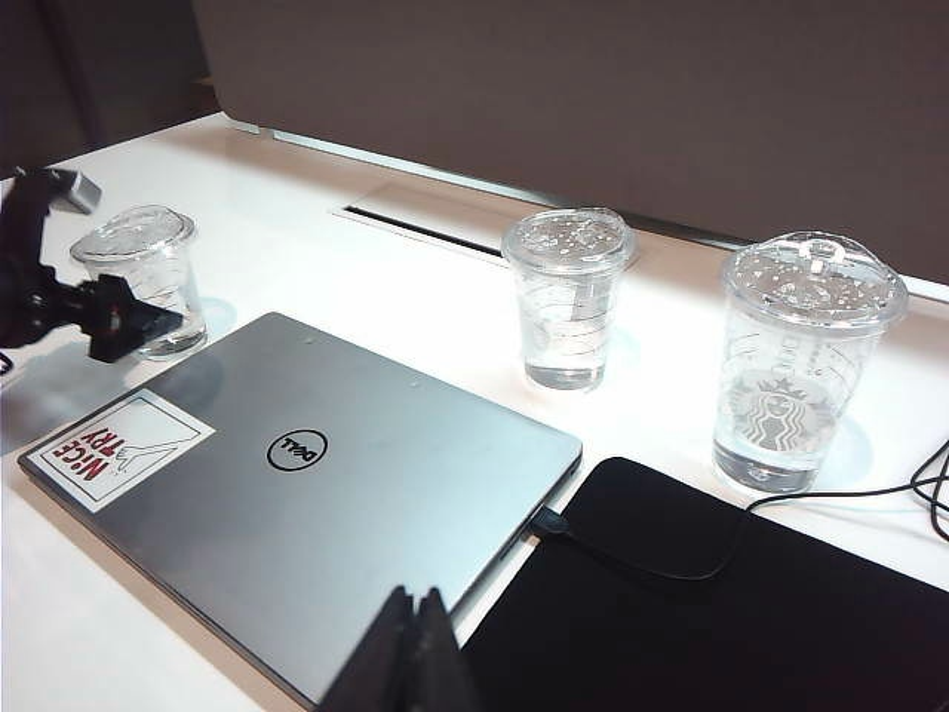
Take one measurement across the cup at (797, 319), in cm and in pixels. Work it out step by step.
True span ≈ 16.4 cm
Edges: (717, 465), (843, 236)
Apparent span = sqrt((843 - 717)^2 + (465 - 236)^2) = 261 px
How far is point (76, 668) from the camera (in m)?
0.36
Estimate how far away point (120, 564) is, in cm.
41.4
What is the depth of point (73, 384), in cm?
57.0
